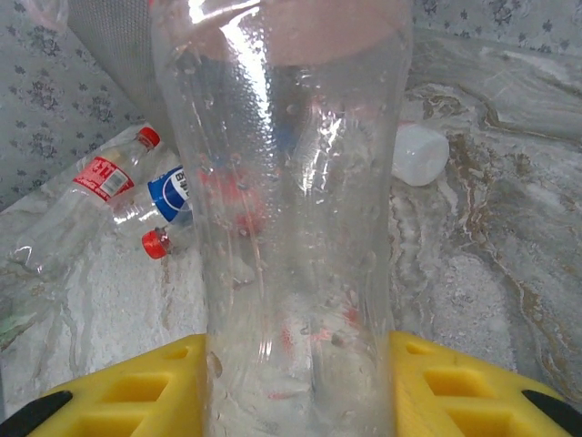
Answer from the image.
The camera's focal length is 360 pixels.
Of the point at (203, 330) and the point at (18, 15), the one nearer the lens is the point at (203, 330).
The distance from the point at (556, 129) to the point at (26, 294) is 63 cm.
The distance between the lens and the point at (426, 34) is 54 cm.
The real-world distance between the point at (203, 330) and the point at (18, 15) is approximately 54 cm.
The estimated depth of the point at (556, 129) from the camera is 36 cm.
